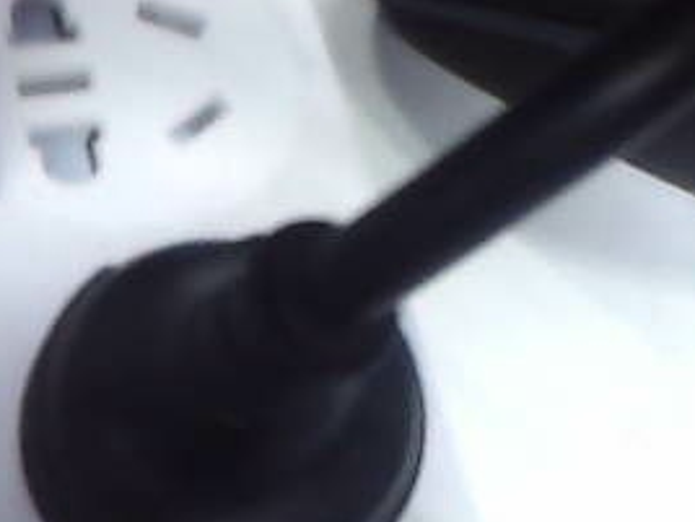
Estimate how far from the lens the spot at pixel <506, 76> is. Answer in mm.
171 mm.
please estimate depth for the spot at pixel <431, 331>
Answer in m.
0.154 m.
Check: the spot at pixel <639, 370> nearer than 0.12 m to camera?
No.
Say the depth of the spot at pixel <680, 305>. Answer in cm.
16.3 cm.
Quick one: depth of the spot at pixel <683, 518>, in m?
0.146 m.
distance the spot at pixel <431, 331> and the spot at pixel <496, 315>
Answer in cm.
1.0 cm.
